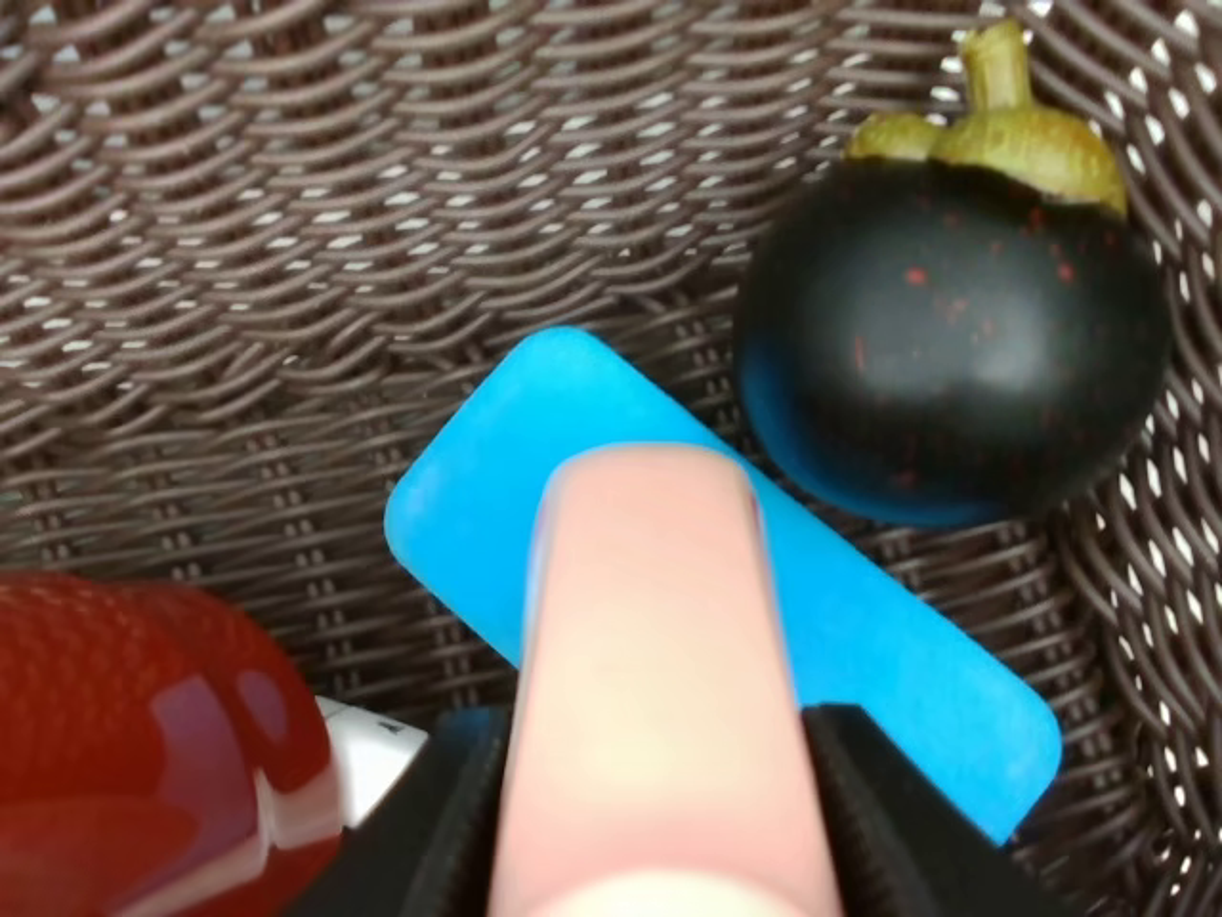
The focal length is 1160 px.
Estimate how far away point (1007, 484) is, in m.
0.163
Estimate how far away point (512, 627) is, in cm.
19.3
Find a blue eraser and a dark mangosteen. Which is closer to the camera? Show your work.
Blue eraser: at (478, 516), depth: about 19.6 cm
Dark mangosteen: at (955, 344), depth: about 15.4 cm
Depths: 15.4 < 19.6
Closer: dark mangosteen
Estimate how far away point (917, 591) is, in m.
0.215
